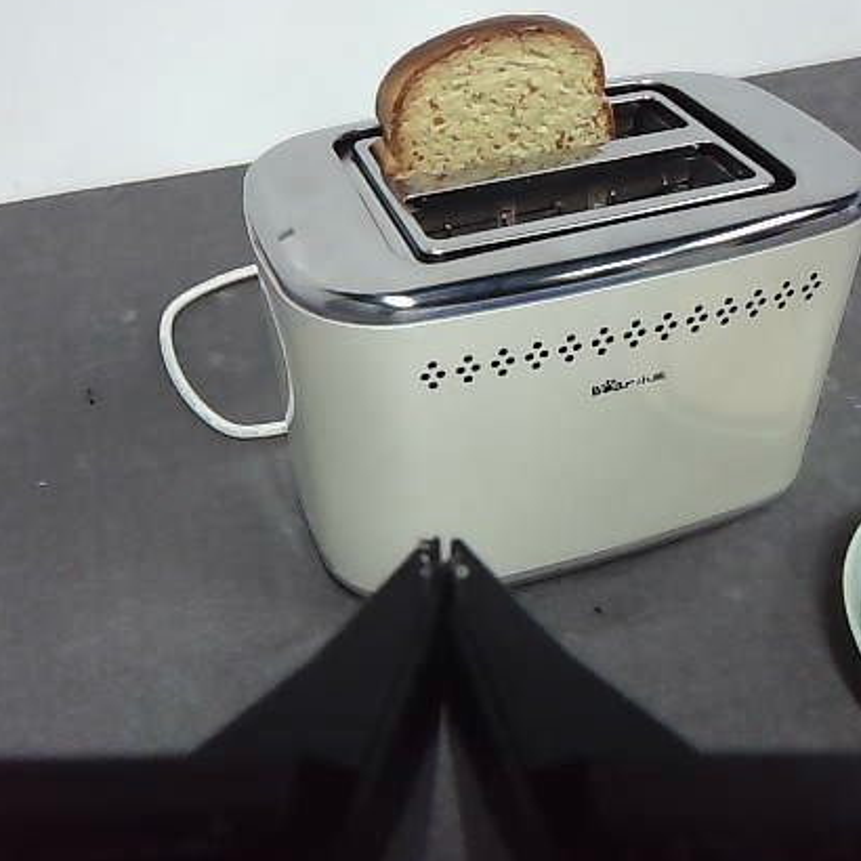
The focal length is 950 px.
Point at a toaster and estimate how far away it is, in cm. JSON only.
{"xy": [555, 366], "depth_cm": 35.6}
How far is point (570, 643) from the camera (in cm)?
42.7
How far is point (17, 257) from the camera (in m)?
0.699
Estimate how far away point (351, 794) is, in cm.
7.2
